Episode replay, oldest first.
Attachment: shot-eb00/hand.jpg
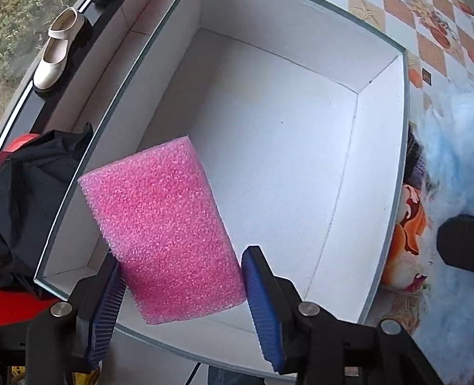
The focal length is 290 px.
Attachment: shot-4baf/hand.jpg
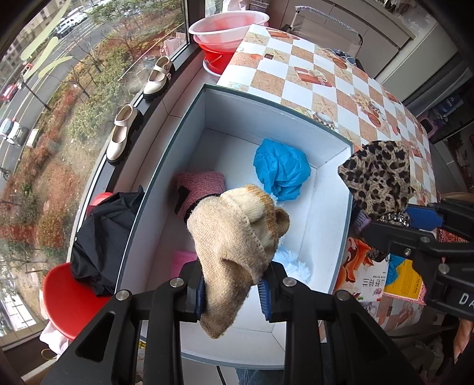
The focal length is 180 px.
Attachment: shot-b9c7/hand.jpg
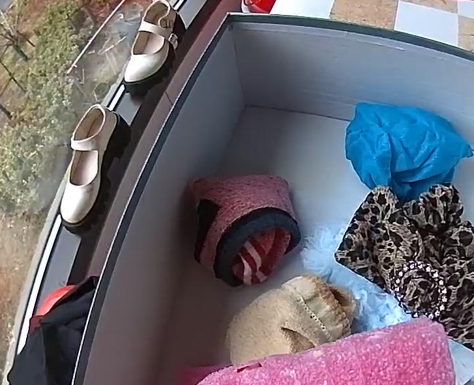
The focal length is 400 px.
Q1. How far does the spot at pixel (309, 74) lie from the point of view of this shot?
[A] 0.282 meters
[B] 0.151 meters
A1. A

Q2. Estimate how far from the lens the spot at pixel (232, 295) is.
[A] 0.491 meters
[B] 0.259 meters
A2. B

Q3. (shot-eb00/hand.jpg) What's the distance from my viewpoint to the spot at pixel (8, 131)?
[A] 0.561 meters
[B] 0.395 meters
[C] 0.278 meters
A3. A

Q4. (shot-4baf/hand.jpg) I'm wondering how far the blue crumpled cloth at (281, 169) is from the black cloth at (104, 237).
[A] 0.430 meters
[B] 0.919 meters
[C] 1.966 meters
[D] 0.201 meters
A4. A

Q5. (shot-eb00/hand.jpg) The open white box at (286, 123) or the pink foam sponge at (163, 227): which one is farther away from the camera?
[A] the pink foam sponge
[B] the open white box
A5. B

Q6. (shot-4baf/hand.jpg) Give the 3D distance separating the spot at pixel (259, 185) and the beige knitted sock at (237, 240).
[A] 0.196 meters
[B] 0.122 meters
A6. A

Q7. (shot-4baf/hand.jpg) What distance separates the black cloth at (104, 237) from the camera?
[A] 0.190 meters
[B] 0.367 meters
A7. B

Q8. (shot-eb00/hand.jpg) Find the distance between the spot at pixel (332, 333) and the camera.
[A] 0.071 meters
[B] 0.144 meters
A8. A

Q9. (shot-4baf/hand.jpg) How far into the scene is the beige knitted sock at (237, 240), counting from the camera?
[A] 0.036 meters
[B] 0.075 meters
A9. B

